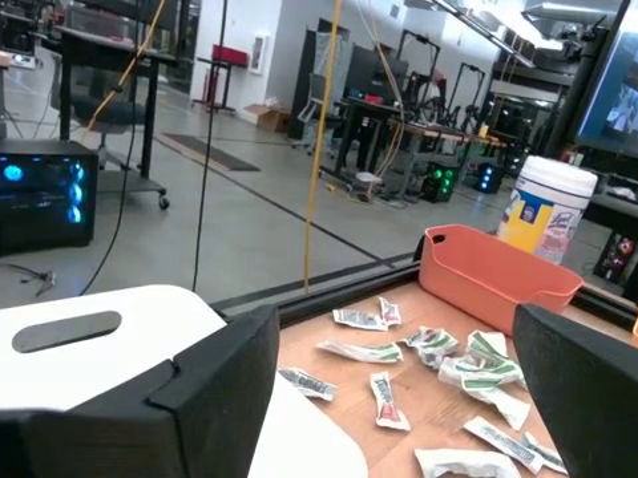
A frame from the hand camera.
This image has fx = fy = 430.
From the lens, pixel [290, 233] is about 9.4 feet away.
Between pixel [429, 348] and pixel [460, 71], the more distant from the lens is pixel [460, 71].
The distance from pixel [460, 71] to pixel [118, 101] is 11.9 feet.
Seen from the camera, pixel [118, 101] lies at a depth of 8.4 feet.
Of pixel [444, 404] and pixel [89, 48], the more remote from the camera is pixel [89, 48].
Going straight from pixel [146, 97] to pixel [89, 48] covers 1.6 feet.
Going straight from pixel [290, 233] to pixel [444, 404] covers 8.3 feet.
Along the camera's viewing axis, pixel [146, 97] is 8.9 feet out.
